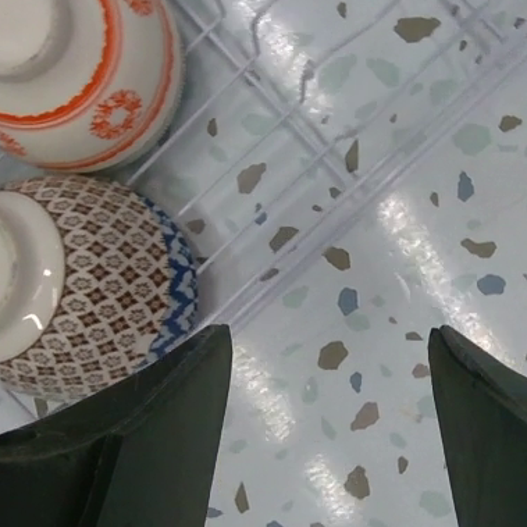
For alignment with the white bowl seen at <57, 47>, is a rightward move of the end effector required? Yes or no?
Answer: no
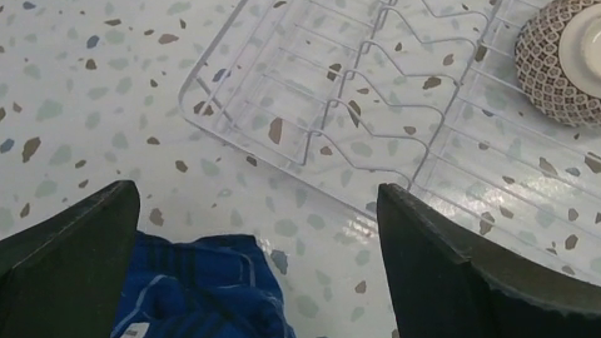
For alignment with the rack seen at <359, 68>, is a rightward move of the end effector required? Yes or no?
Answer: yes
